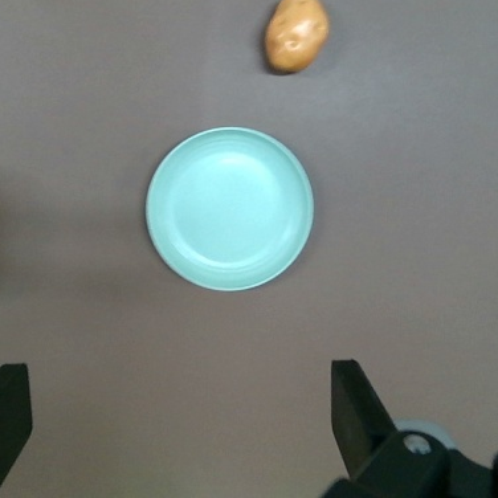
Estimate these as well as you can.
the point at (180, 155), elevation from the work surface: 21 mm
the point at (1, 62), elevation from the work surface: 0 mm
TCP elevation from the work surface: 484 mm
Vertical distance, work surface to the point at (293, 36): 54 mm
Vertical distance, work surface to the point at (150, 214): 25 mm
